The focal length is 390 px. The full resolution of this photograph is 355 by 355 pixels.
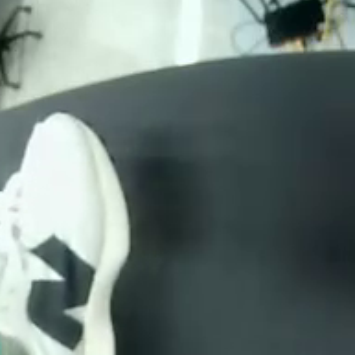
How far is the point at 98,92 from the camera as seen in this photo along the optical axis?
1.930ft

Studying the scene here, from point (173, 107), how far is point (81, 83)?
161.3cm

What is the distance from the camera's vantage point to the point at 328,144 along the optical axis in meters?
0.352

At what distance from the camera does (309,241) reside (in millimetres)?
348

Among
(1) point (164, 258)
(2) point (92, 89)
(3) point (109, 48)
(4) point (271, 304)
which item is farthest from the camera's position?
(3) point (109, 48)

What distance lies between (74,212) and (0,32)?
272.8cm

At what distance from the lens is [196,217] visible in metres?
0.438

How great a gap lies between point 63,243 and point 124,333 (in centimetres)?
23.3

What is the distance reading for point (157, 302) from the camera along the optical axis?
1.486 ft

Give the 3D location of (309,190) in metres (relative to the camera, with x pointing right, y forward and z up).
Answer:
(0.127, 0.357, -0.009)

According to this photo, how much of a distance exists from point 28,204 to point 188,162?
20.8 cm

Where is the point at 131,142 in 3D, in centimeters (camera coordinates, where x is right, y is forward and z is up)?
(-6.1, 52.4, 4.8)

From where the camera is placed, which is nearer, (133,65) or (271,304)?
(271,304)

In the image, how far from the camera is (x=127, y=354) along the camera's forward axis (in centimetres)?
46.9

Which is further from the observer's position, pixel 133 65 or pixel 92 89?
pixel 133 65

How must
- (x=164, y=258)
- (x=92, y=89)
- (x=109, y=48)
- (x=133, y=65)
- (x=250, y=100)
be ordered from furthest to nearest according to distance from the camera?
(x=109, y=48) → (x=133, y=65) → (x=92, y=89) → (x=164, y=258) → (x=250, y=100)

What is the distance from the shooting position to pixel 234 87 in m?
0.429

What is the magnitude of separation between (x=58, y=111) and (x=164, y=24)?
1.142 metres

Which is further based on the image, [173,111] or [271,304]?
[173,111]

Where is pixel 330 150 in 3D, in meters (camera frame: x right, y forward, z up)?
(0.145, 0.349, 0.029)

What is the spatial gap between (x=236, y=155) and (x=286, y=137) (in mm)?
60

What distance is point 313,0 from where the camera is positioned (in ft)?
3.393

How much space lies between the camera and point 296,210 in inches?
14.27
